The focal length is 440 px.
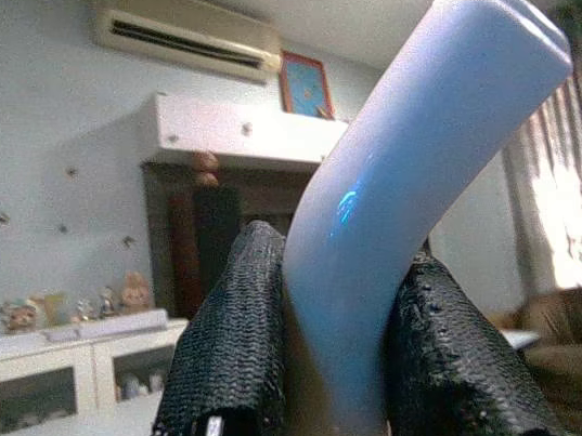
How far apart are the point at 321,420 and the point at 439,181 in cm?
4.4

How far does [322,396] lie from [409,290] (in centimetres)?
2.3

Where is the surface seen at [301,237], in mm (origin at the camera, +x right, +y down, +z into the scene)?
(2, 3, 75)

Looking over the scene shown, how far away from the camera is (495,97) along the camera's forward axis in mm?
69

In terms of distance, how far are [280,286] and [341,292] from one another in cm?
1.1

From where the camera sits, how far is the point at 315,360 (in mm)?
72

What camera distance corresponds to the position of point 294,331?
7.3cm

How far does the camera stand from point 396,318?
7.0 cm

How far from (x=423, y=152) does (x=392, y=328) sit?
2.9 cm

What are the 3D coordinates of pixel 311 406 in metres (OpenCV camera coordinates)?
(0.003, 0.032, 0.074)

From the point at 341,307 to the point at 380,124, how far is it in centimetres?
3.0

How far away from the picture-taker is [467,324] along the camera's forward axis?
0.206 feet

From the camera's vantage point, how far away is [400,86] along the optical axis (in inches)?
2.84

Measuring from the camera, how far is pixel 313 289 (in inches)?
2.81

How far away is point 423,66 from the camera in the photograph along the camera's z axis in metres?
0.070

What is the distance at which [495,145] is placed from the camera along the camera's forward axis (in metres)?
0.073

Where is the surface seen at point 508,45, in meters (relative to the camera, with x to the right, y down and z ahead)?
(0.033, -0.026, 0.067)
